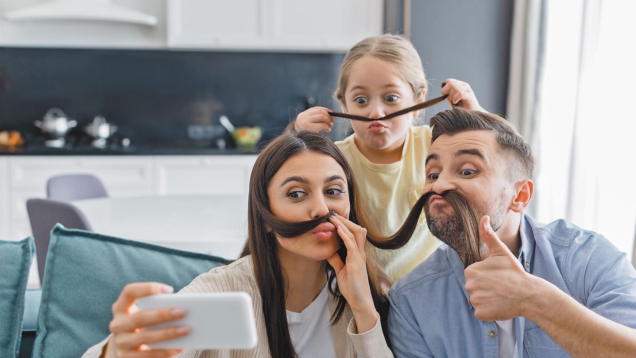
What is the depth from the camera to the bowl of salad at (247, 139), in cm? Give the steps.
Edges: (232, 134), (262, 134)
Actual span across the view: about 26.5 cm
Span in the image = 262 - 232 = 30 px
Focal length: about 550 px
Depth = focal length * actual span / span in the image = 550 * 26.5 / 30 = 485.8 cm
